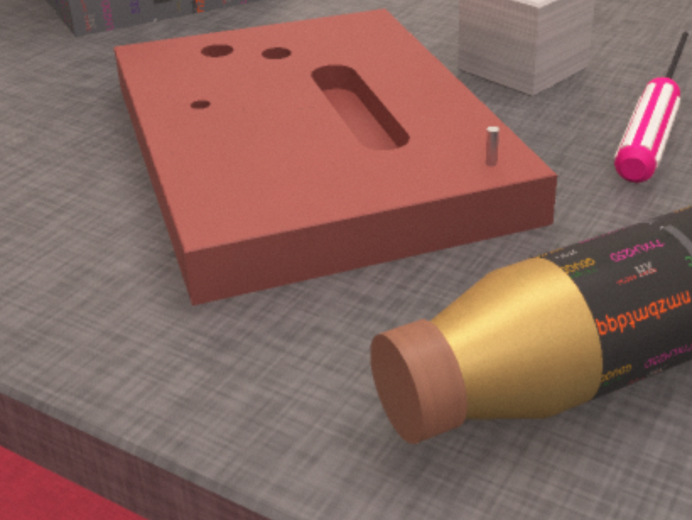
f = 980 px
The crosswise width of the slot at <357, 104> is 20 mm.
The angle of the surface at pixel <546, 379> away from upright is 12 degrees.
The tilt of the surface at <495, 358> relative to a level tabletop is 52 degrees.
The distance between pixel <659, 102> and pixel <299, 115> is 151 mm.
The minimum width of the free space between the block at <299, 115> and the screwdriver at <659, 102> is 38 mm.
